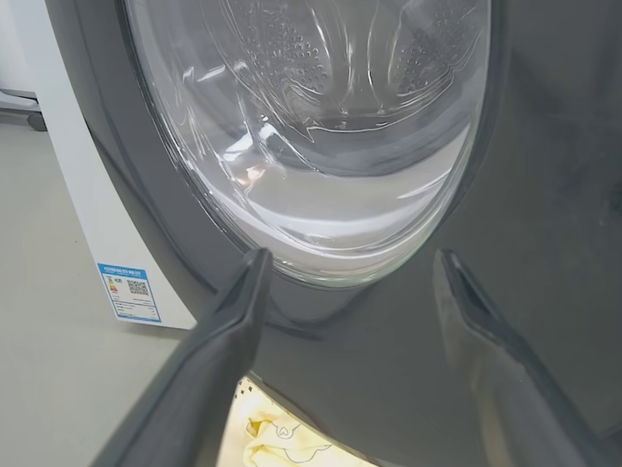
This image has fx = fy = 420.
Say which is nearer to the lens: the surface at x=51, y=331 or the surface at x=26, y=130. The surface at x=51, y=331
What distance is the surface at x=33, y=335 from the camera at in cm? 63.8 centimeters
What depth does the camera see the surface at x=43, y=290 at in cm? 70.2 centimeters
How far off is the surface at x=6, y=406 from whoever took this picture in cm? 55.9 centimeters
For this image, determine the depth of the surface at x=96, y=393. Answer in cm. 57.5 centimeters
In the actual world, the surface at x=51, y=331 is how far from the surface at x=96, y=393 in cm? 13.4 centimeters
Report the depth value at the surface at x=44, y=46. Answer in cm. 38.0 centimeters
